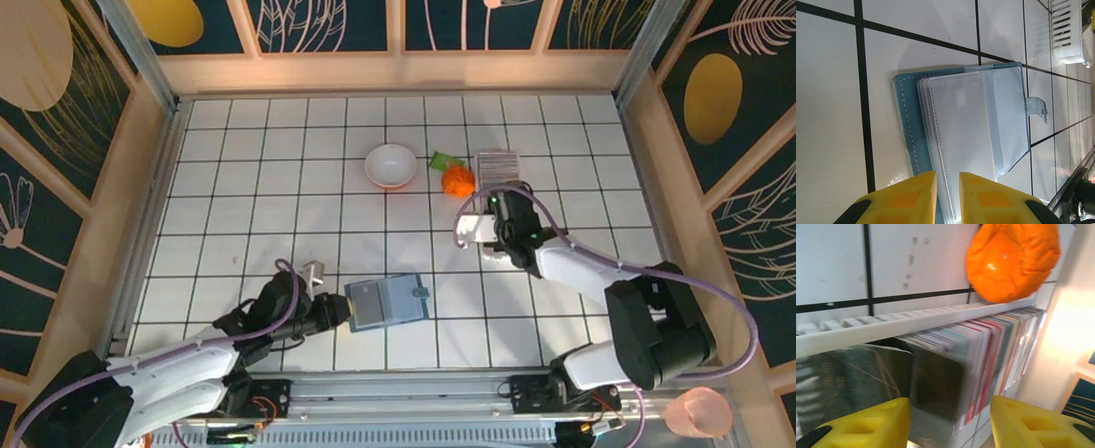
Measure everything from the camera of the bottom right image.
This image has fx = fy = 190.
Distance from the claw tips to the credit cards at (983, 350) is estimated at 4 centimetres.
